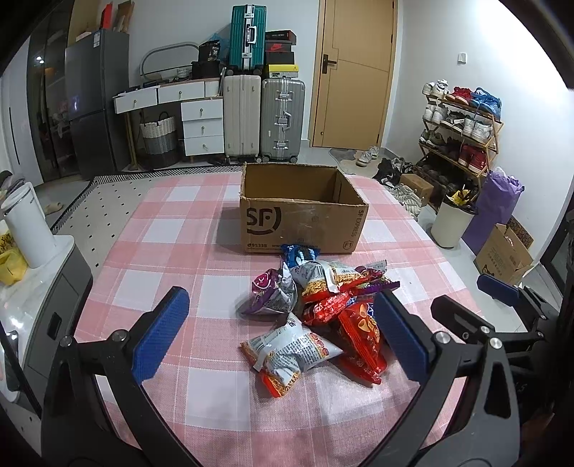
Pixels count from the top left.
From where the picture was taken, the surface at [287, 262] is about 38.7 centimeters away.
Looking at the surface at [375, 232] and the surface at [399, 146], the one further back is the surface at [399, 146].
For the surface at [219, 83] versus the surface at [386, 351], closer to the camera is the surface at [386, 351].
